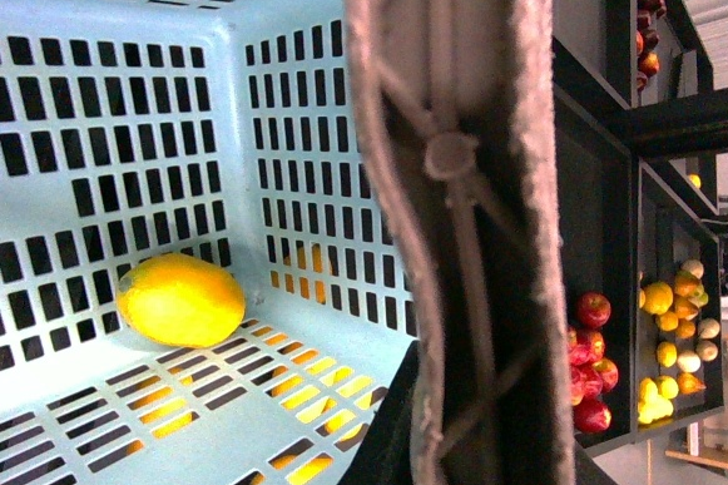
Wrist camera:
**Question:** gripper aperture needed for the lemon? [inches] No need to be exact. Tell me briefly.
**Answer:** Edge to edge, the lemon spans 3 inches.

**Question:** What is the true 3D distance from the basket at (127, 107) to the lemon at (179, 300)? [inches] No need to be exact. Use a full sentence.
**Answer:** The Euclidean distance from the basket to the lemon measures 5 inches.

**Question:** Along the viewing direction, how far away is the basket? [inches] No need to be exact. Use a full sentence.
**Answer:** In camera coordinates, the basket has a depth of 11 inches.

